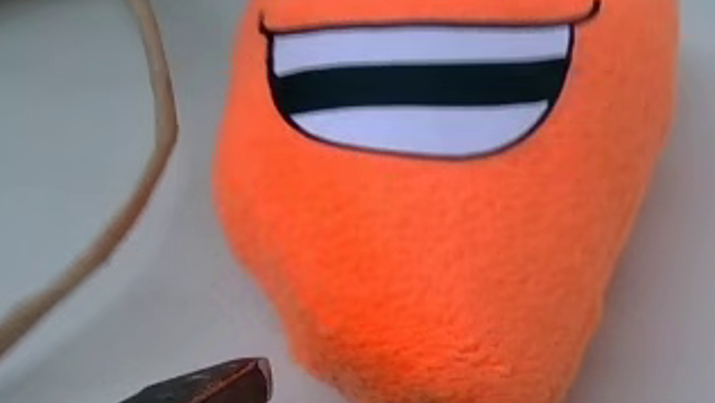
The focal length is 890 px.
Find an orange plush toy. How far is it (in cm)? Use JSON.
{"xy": [451, 100], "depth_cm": 11.6}
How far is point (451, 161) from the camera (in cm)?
11.2
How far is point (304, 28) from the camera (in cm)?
12.5
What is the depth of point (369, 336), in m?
0.105
